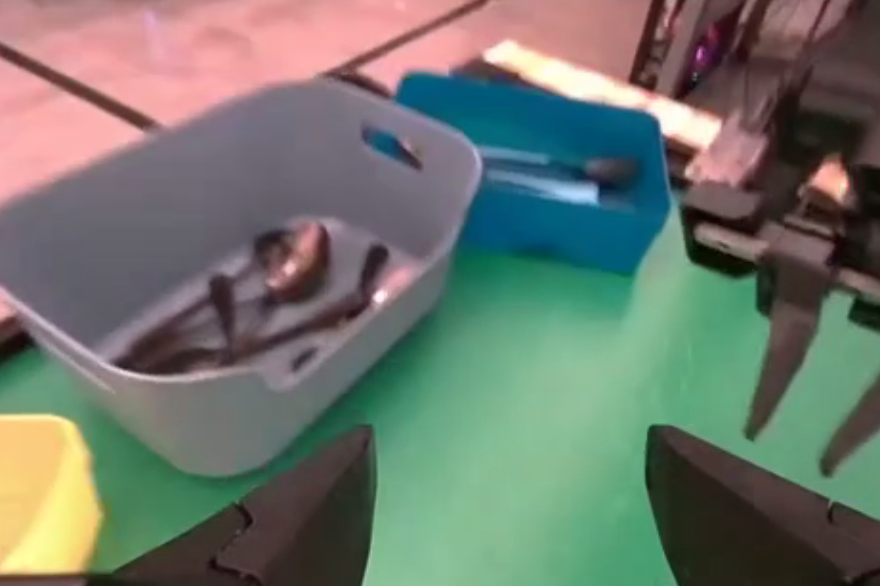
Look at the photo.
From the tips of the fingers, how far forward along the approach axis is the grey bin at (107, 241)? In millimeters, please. approximately 285 millimetres
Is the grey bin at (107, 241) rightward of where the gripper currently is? no
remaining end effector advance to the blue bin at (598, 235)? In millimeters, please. approximately 396 millimetres
